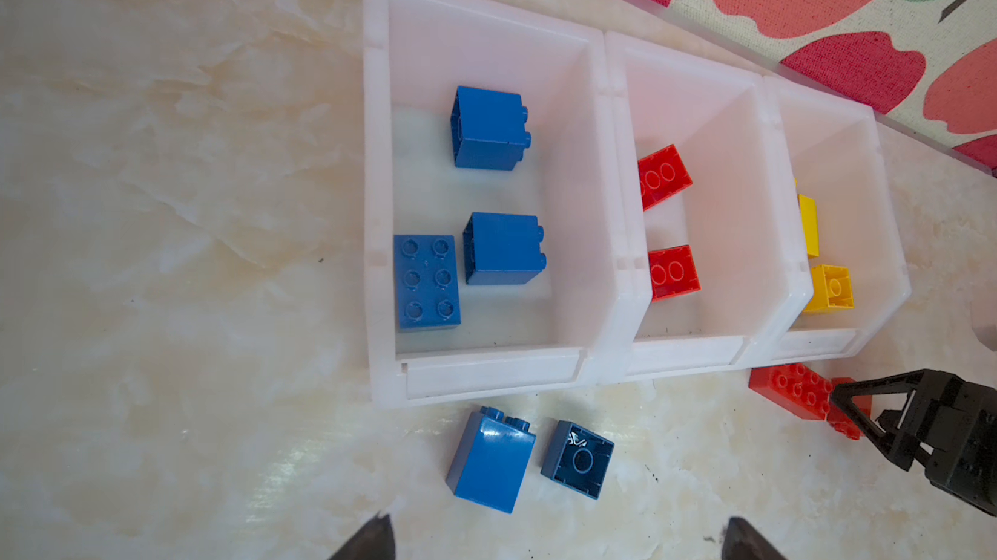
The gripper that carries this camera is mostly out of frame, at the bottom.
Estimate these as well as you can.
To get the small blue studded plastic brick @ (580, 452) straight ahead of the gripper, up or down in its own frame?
down
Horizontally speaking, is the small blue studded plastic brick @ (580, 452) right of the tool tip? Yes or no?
yes
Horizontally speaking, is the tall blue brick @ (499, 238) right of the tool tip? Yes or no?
no
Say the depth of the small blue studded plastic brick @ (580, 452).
approx. 24.1 centimeters
